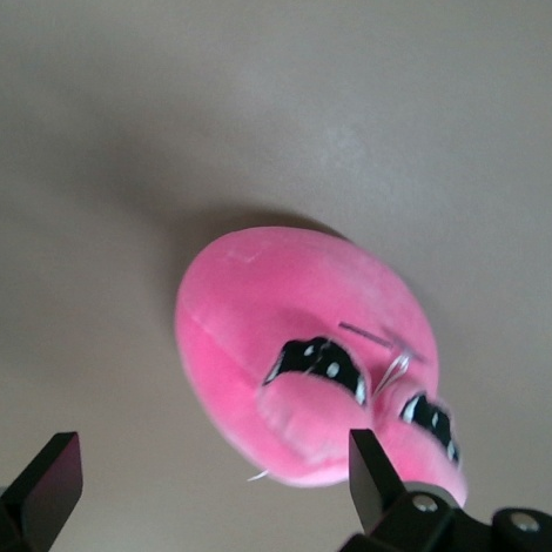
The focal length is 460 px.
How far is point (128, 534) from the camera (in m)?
0.45
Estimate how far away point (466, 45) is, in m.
0.32
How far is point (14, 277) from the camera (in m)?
0.37
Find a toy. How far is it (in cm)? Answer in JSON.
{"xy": [307, 345], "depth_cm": 21.3}
